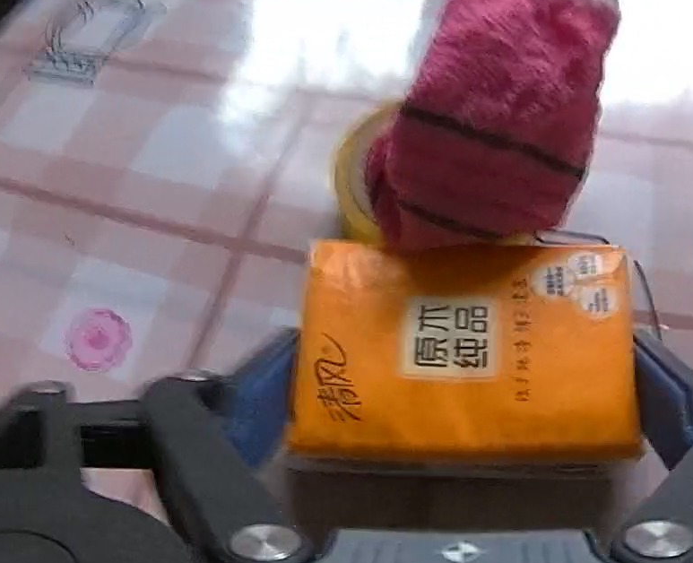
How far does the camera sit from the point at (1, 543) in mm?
around 64 mm

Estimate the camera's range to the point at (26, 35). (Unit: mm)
around 265 mm

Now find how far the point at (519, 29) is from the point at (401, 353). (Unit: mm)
around 73 mm

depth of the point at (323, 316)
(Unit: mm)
around 138 mm

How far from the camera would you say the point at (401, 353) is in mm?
around 130 mm

